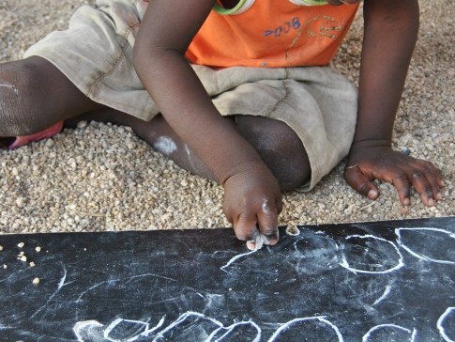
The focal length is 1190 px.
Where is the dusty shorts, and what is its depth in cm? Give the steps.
Position in the image: (227, 86)
Edge pixels: (53, 33), (354, 129)
Apparent span = √((354 − 53)² + (129 − 33)²) = 316 px
Physical span ≈ 32.0 cm
Depth = focal length × physical span / apparent span = 1190 × 32.0 / 316 = 120.5 cm
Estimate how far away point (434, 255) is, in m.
1.049
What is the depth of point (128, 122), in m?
1.229
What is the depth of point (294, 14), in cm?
117.3
